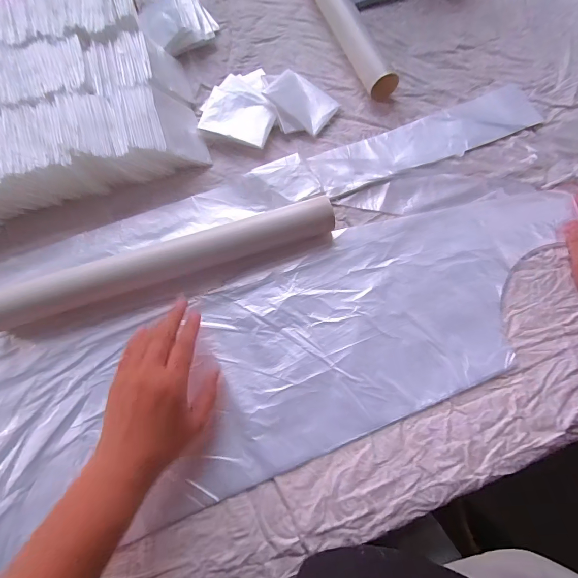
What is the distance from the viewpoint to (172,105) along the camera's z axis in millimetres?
421

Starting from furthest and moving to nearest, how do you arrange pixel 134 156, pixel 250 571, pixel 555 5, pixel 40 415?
pixel 555 5
pixel 134 156
pixel 40 415
pixel 250 571

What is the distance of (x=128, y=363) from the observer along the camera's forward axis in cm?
29.1

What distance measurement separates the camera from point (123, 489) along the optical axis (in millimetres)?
255

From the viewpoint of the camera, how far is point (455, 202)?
40.7 cm

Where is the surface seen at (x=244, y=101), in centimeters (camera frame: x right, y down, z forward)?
(-5.6, -23.3, 43.4)

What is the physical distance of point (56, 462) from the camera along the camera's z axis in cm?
31.6

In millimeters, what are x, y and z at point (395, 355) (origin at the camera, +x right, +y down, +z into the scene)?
(108, 68, 354)

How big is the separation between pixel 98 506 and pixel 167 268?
0.715ft

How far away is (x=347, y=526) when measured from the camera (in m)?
0.306

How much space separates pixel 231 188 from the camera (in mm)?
406

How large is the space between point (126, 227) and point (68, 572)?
0.303 metres

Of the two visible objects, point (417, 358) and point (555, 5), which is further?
point (555, 5)

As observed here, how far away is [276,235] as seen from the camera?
38.1 centimetres

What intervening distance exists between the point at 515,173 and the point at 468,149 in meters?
0.062

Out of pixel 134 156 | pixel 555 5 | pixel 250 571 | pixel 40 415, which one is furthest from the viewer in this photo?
pixel 555 5

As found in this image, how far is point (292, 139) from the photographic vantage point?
0.436 m

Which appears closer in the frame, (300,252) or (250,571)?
(250,571)

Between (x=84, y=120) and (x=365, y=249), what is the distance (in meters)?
0.335

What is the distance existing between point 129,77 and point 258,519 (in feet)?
1.596

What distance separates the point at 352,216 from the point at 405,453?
0.830 ft

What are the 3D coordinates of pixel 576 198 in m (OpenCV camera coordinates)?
(0.333, -0.105, 0.404)

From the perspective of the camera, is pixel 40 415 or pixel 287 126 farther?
pixel 287 126
